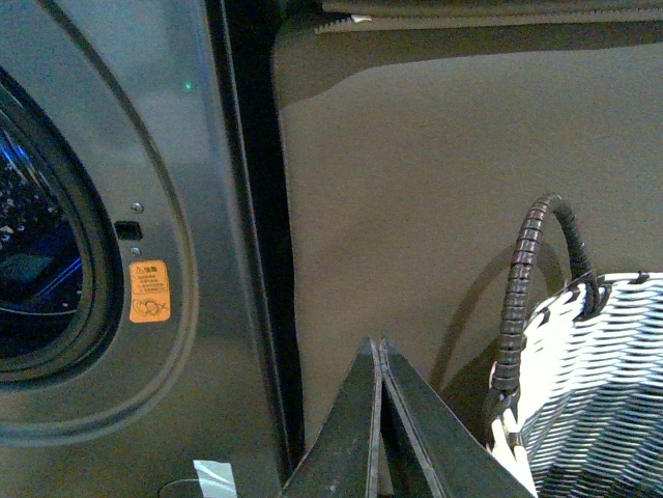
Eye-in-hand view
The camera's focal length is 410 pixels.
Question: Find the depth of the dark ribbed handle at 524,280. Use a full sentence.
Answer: Seen from the camera, the dark ribbed handle at 524,280 lies at a depth of 19 centimetres.

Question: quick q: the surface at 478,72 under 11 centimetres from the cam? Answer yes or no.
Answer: No

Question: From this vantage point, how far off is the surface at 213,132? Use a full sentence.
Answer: The distance between the lens and the surface at 213,132 is 26 centimetres.

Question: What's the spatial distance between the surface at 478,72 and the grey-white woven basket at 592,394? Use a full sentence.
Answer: The grey-white woven basket at 592,394 lies at a distance from the surface at 478,72 of about 29 centimetres.

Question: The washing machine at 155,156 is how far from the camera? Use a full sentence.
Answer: From the lens, the washing machine at 155,156 is about 27 centimetres away.

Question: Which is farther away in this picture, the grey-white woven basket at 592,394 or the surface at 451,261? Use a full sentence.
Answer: Between the grey-white woven basket at 592,394 and the surface at 451,261, the object deeper in the scene is the grey-white woven basket at 592,394.

